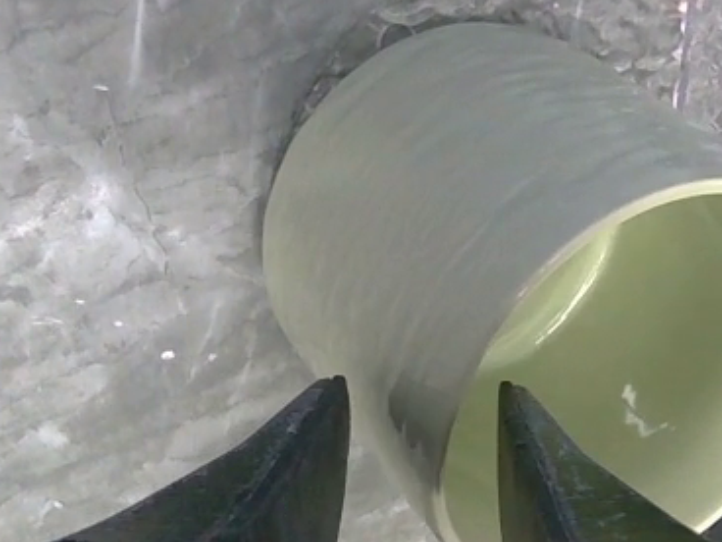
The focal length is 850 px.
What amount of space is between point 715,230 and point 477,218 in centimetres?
6.6

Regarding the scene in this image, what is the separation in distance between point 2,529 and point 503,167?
0.533 ft

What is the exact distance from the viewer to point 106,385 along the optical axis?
8.49 inches

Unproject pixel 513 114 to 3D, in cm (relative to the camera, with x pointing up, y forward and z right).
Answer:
(2.9, 15.8, 2.9)

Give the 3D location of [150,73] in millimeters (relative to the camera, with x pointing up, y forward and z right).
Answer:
(41, 185, -44)

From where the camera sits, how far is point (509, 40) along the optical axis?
0.19m

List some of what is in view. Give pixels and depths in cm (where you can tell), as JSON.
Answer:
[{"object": "smooth pale-green mug", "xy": [491, 199], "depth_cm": 14.5}, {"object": "green mug", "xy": [548, 275]}]

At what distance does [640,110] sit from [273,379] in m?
0.12

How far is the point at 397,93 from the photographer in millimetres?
179

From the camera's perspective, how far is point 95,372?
0.21m

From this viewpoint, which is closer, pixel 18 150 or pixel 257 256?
pixel 18 150

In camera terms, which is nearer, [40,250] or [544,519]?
[544,519]

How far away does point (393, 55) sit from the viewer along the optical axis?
0.19 metres

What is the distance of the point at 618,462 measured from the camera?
189mm

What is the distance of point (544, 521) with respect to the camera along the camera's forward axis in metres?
0.08

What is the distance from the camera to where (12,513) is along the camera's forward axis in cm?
22.4

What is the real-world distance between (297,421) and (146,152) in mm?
94

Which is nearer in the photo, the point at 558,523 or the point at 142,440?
the point at 558,523
